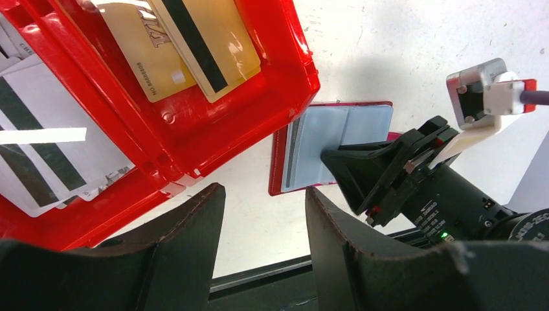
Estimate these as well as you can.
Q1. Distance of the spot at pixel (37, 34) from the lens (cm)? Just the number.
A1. 12.1

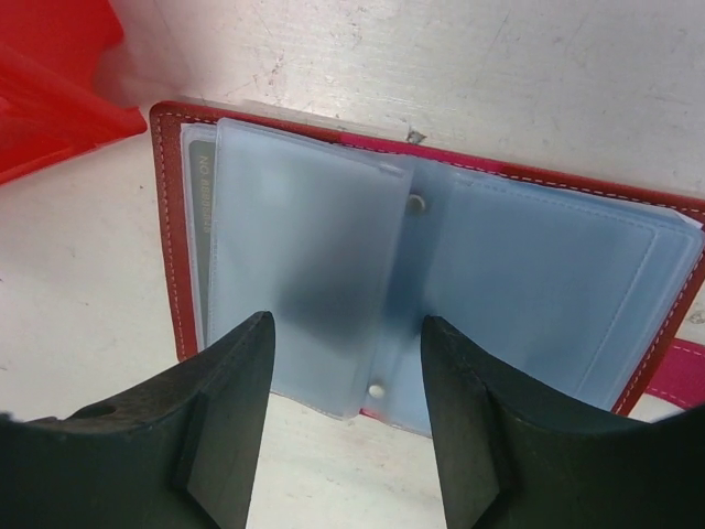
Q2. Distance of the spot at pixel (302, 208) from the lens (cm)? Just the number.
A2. 13.9

